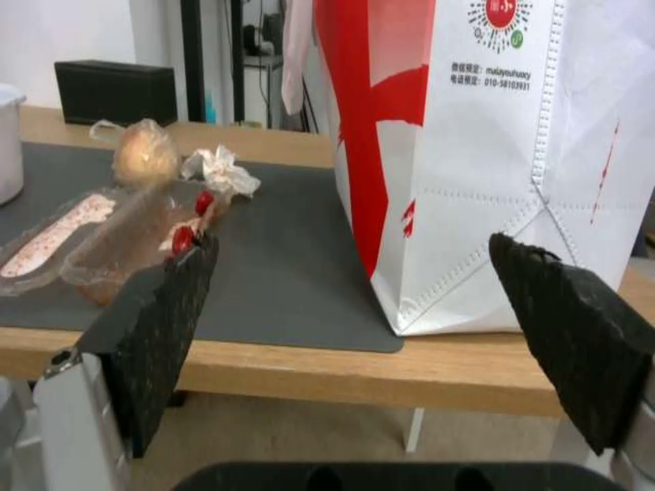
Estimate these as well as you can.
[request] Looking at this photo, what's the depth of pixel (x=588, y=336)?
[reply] I'd say 0.083m.
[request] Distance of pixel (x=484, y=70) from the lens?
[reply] It's roughly 0.233m from the lens.
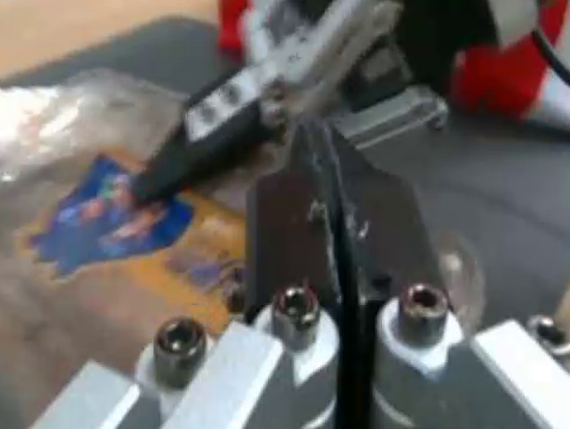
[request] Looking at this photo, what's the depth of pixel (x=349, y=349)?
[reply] I'd say 0.105m.
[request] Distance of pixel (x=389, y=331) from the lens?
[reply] It's roughly 0.094m from the lens.
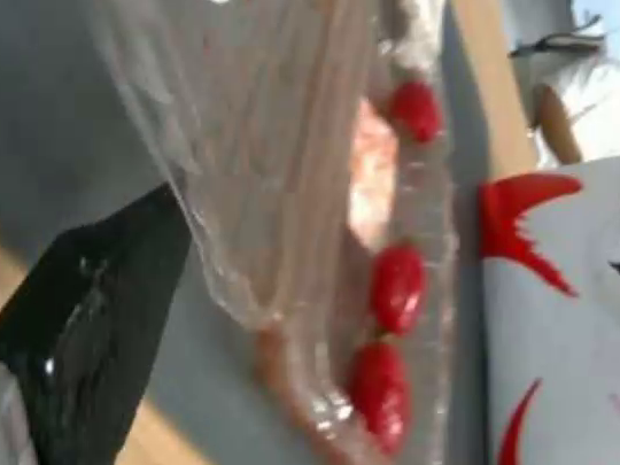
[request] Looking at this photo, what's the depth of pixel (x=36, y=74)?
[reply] I'd say 0.128m.
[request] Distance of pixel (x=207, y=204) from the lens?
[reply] It's roughly 0.163m from the lens.
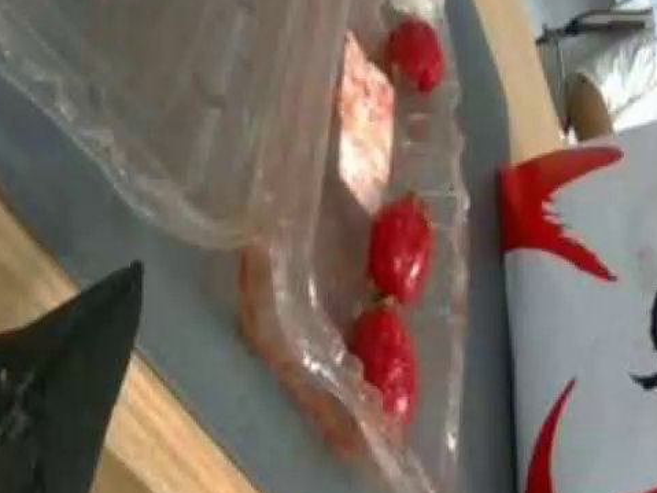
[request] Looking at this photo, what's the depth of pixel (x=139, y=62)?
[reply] I'd say 0.168m.
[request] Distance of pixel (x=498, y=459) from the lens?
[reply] It's roughly 0.359m from the lens.
